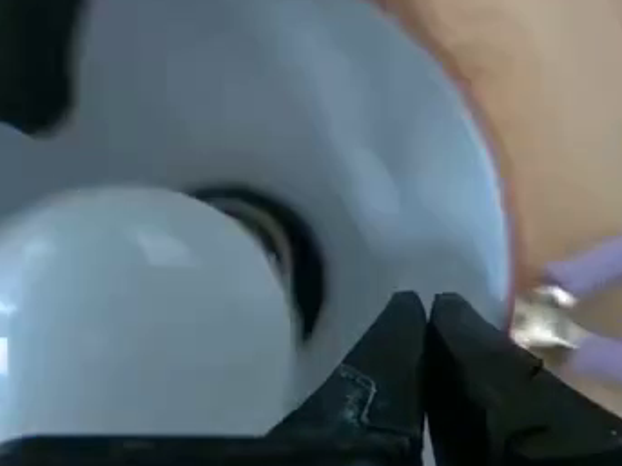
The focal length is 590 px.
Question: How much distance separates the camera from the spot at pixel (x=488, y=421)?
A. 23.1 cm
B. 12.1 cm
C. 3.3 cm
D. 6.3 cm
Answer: D

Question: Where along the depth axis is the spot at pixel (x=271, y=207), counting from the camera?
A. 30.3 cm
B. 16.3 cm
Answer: B

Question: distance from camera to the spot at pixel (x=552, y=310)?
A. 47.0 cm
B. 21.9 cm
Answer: B

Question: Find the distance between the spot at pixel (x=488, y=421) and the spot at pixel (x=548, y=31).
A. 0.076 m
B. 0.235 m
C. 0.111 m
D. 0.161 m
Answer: B

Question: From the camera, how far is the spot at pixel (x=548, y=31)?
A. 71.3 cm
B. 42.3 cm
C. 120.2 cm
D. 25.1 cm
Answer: D

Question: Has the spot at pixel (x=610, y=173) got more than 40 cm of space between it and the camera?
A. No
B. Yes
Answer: A

